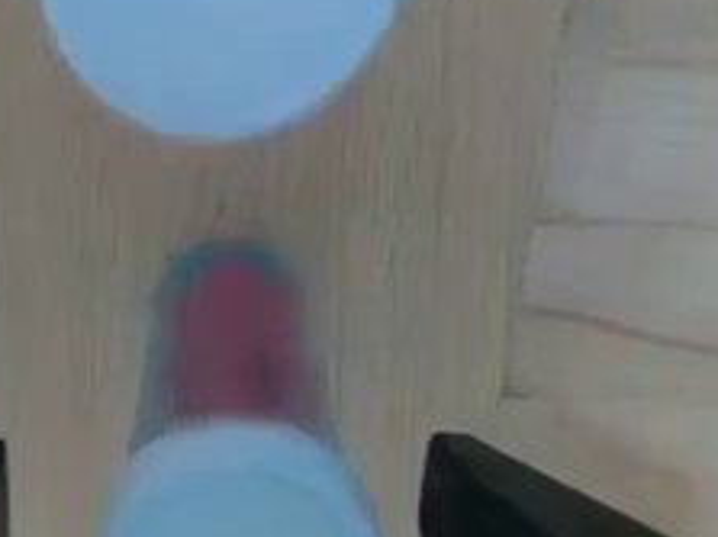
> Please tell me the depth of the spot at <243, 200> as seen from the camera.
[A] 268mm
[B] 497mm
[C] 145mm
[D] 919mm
[C]
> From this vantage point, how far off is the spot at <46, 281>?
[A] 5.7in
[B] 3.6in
[A]
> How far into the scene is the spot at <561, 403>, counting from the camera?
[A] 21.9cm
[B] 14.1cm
[A]
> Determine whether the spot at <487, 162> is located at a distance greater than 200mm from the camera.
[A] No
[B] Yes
[A]
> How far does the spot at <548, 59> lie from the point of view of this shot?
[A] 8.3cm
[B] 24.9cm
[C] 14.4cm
[C]
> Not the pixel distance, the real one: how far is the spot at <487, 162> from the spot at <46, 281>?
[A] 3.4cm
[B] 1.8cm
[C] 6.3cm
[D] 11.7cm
[C]
